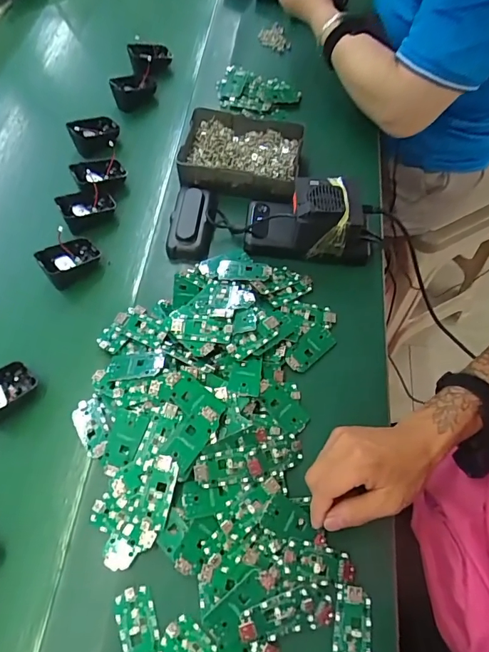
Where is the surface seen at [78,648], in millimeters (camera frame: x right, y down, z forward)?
(-139, 269, 357)

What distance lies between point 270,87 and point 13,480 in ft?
2.163

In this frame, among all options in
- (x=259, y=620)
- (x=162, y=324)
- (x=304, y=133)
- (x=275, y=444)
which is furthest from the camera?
(x=304, y=133)

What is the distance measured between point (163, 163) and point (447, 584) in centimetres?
62.9

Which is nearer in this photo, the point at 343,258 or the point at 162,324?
the point at 162,324

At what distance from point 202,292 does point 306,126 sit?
294 mm

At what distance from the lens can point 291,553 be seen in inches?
14.93

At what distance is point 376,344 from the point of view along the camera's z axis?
0.505 meters

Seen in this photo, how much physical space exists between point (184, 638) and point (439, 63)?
701 millimetres

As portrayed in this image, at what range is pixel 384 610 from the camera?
376mm

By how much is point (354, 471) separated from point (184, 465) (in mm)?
151

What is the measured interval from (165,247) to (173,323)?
129mm

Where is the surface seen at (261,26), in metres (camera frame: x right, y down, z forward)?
(0.032, -0.552, 0.790)

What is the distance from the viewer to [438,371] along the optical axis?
128.7cm

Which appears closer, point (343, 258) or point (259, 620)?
point (259, 620)

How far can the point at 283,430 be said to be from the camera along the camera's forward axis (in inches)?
17.17

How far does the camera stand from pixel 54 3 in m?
0.911

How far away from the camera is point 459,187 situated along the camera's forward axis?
30.50 inches

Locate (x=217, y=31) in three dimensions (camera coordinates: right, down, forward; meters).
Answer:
(-0.046, -0.488, 0.711)

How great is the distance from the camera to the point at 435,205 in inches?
31.38

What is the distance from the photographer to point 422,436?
39.9 centimetres

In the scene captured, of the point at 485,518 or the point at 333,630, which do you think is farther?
the point at 485,518

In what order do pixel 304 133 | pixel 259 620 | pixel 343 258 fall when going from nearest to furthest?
pixel 259 620 < pixel 343 258 < pixel 304 133
